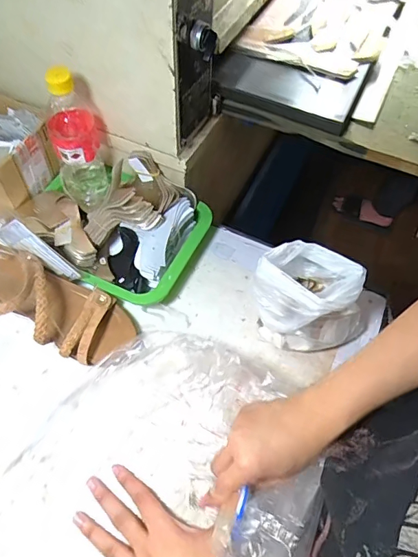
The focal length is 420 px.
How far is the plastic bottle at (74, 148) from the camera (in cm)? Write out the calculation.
Edges: (54, 65), (98, 205)
True span ~ 20.3 cm
Apparent span = sqrt((98 - 54)**2 + (205 - 65)**2) = 147 px
Distance from the camera = focal length * true span / apparent span = 420 * 20.3 / 147 = 58.0 cm
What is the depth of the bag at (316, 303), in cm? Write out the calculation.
Edges: (253, 280), (365, 280)
True span ~ 14.0 cm
Apparent span = 365 - 253 = 112 px
Distance from the camera = focal length * true span / apparent span = 420 * 14.0 / 112 = 52.5 cm
